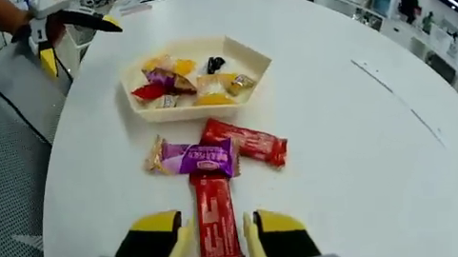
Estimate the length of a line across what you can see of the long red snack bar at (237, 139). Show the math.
True size ≈ 8.3 cm
Endpoints: (205, 129), (285, 154)
Size in the image = √((285 − 205)² + (154 − 129)²) = 84 px
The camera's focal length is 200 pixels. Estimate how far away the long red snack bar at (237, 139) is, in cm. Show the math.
Depth = focal length × true size ÷ size in the image = 200 × 8.3 ÷ 84 = 19.8 cm
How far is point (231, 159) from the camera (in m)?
0.171
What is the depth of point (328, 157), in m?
0.191
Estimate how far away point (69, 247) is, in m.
0.118
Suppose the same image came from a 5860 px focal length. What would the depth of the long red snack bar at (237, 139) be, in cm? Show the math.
Depth = focal length × true size ÷ size in the image = 5860 × 8.3 ÷ 84 = 579.0 cm
